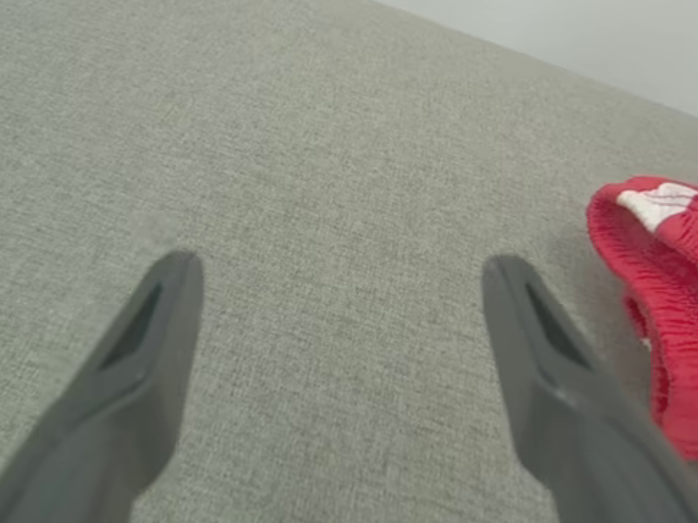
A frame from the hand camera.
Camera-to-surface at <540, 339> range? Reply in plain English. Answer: Looking through the camera, the surface at <540, 339> is about 3.5 in away.
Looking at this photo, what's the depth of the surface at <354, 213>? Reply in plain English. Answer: The estimated depth of the surface at <354, 213> from the camera is 9.8 in.
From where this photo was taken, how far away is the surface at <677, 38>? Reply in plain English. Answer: The estimated depth of the surface at <677, 38> from the camera is 22.9 in.
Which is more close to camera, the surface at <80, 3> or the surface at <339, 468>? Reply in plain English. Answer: Between the surface at <80, 3> and the surface at <339, 468>, the one that comes first in depth is the surface at <339, 468>.
